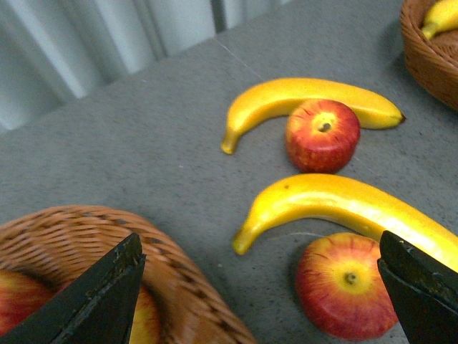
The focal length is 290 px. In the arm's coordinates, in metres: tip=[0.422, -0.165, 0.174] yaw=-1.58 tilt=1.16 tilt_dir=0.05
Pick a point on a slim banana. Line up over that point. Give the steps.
Slim banana: pixel (441, 18)
Going straight down, the gripper lands at: (261, 318)
Gap right in the image ≈ 0.242 m
Gap up in the image ≈ 0.324 m
Image right, in the arm's axes = (cos(yaw), sin(yaw)) = (cos(-1.58), sin(-1.58)) = (-0.009, -1.000)
Image up, in the arm's axes = (-sin(yaw), cos(yaw)) = (1.000, -0.009)
Move = gap right × image right + gap up × image up = 0.242 × (-0.009, -1.000) + 0.324 × (1.000, -0.009) = (0.322, -0.245) m
Goal = tip + move = (0.422, -0.165) + (0.322, -0.245) = (0.744, -0.410) m
Length of the move = √(0.322² + (-0.245)²) = 0.405 m
Lined up to begin with (within 0.02 m)? 0.405 ≥ 0.02, so no
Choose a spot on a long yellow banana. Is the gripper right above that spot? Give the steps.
Long yellow banana: pixel (340, 200)
Going straight down, the gripper lands at: (261, 318)
Gap right in the image ≈ 0.071 m
Gap up in the image ≈ 0.082 m
Image right, in the arm's axes = (cos(yaw), sin(yaw)) = (cos(-1.58), sin(-1.58)) = (-0.009, -1.000)
Image up, in the arm's axes = (-sin(yaw), cos(yaw)) = (1.000, -0.009)
Move = gap right × image right + gap up × image up = 0.071 × (-0.009, -1.000) + 0.082 × (1.000, -0.009) = (0.081, -0.072) m
Goal = tip + move = (0.422, -0.165) + (0.081, -0.072) = (0.503, -0.237) m
Length of the move = √(0.081² + (-0.072)²) = 0.108 m
Lined up (within 0.02 m)? 0.108 ≥ 0.02, so no
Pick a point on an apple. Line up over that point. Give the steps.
Apple: pixel (323, 128)
Going straight down, the gripper lands at: (261, 318)
Gap right in the image ≈ 0.065 m
Gap up in the image ≈ 0.142 m
Image right, in the arm's axes = (cos(yaw), sin(yaw)) = (cos(-1.58), sin(-1.58)) = (-0.009, -1.000)
Image up, in the arm's axes = (-sin(yaw), cos(yaw)) = (1.000, -0.009)
Move = gap right × image right + gap up × image up = 0.065 × (-0.009, -1.000) + 0.142 × (1.000, -0.009) = (0.141, -0.066) m
Goal = tip + move = (0.422, -0.165) + (0.141, -0.066) = (0.563, -0.231) m
Length of the move = √(0.141² + (-0.066)²) = 0.156 m
Lined up to begin with (within 0.02 m)? 0.156 ≥ 0.02, so no
